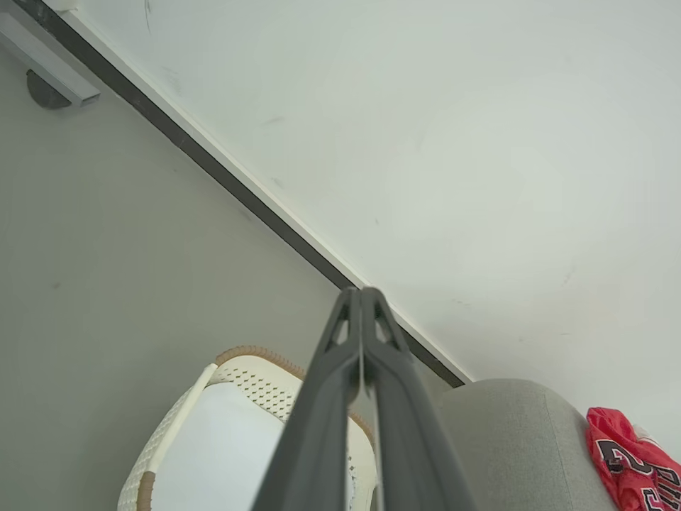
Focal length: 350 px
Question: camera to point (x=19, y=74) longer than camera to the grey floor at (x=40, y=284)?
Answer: Yes.

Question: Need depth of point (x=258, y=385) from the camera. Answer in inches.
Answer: ~18.6 in.

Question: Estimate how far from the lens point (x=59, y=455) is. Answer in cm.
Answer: ~36.0 cm.

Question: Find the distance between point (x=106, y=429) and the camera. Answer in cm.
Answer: ~40.1 cm.

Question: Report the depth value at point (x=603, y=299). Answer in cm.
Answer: ~71.4 cm.

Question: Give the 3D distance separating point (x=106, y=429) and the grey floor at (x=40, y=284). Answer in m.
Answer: ~0.197 m.

